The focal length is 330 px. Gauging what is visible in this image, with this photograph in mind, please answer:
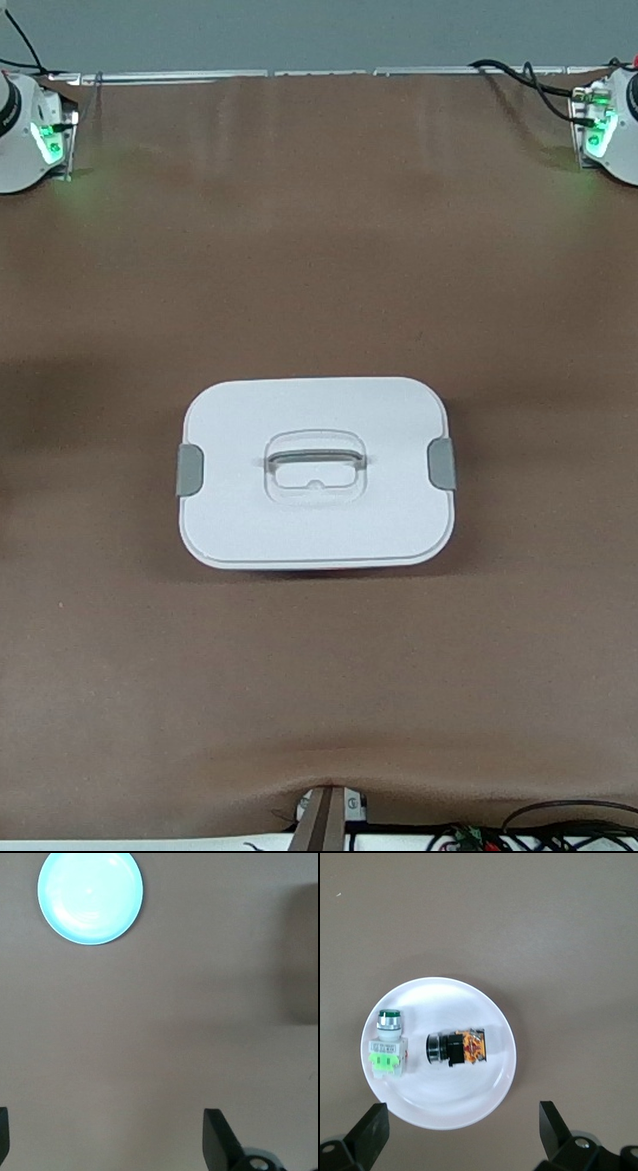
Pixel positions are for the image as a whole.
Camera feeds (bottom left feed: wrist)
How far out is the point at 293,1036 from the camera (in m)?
0.661

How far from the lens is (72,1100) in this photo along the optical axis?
66.1 centimetres

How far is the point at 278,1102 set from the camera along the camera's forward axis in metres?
0.688

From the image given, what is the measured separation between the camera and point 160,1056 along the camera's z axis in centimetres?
65.3

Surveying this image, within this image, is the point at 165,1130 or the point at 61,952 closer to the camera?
the point at 61,952

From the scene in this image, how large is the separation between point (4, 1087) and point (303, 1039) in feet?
1.959

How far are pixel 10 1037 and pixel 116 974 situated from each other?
244mm

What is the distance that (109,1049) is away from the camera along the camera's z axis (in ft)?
2.111

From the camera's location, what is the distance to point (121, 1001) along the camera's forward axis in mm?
625

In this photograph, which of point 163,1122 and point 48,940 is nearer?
point 48,940

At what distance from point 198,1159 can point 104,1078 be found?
0.262 m

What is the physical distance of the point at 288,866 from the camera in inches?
23.42

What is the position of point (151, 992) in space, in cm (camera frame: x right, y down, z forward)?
(-1.6, -3.7, 62.5)

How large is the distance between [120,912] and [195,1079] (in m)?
0.352

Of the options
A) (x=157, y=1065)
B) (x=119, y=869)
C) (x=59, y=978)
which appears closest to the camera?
(x=119, y=869)

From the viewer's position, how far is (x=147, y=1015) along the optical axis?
0.634m

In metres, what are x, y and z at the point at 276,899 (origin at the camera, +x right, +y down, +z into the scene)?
(0.209, -0.202, 0.605)
